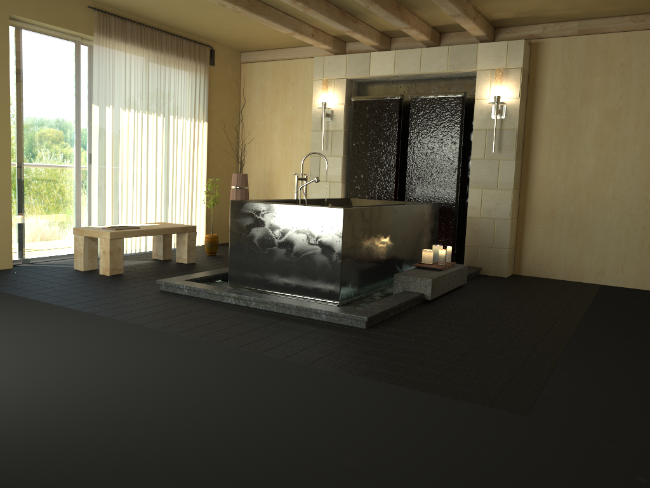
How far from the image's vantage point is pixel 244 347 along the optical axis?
315 centimetres

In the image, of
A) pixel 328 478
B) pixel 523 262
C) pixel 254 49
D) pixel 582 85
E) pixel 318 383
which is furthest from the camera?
pixel 254 49

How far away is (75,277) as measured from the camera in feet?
16.3

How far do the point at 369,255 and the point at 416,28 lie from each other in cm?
266

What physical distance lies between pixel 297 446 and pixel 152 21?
578cm

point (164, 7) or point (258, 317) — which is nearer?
point (258, 317)

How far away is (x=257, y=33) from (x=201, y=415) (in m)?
5.55

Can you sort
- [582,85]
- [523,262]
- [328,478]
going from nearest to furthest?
[328,478] → [582,85] → [523,262]

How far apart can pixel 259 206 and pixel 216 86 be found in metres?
3.58

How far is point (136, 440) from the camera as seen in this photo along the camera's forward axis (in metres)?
2.02

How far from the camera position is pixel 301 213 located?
4.30 meters

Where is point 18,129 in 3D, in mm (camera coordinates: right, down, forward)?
(-2937, -1015, 5387)

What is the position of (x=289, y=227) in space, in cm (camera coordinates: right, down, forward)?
(-28, -6, 436)

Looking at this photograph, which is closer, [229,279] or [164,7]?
[229,279]

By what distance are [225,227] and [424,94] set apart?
131 inches

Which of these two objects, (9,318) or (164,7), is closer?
(9,318)

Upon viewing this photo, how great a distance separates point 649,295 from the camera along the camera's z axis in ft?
17.3

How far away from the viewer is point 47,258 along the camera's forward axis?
18.9 feet

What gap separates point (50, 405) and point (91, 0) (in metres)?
4.78

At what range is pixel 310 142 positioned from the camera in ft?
24.2

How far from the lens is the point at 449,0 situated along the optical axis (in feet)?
15.8

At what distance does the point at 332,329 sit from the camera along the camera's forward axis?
361 centimetres

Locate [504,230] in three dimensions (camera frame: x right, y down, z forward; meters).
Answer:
(1.87, -0.05, 5.88)
